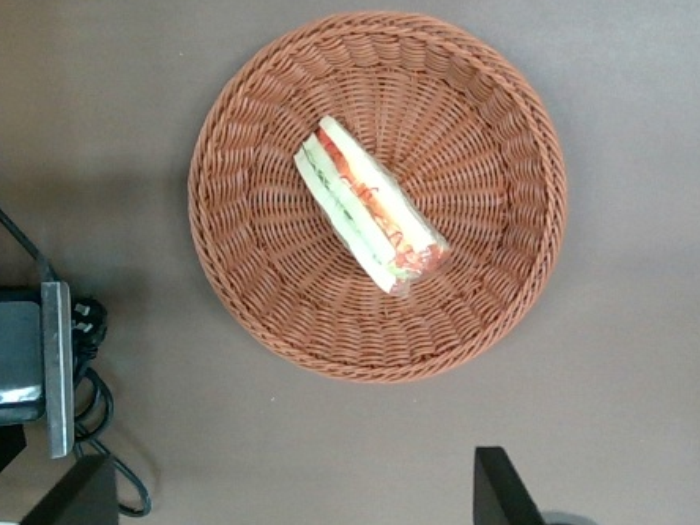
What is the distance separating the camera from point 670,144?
1.661ft

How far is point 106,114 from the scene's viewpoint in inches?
20.61

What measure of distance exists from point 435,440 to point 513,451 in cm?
7.8

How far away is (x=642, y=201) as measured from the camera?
522mm

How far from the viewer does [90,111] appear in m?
0.523

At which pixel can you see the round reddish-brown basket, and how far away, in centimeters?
[232,254], 51.1 centimeters

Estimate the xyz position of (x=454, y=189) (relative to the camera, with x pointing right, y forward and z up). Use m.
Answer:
(0.088, 0.508, 0.061)

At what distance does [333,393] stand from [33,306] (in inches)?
10.52

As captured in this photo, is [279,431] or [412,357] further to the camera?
[279,431]

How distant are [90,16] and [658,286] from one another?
54.1 cm

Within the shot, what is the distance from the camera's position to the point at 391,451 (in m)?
0.604

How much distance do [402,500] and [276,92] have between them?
1.359ft

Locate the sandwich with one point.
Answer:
(368, 208)

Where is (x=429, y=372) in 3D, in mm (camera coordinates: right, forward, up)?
(68, 515, -93)

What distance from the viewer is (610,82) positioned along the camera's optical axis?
0.495m

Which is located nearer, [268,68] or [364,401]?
[268,68]

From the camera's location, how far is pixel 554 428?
58.9 cm

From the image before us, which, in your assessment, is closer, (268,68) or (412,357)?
(268,68)

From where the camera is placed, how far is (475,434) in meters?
0.595
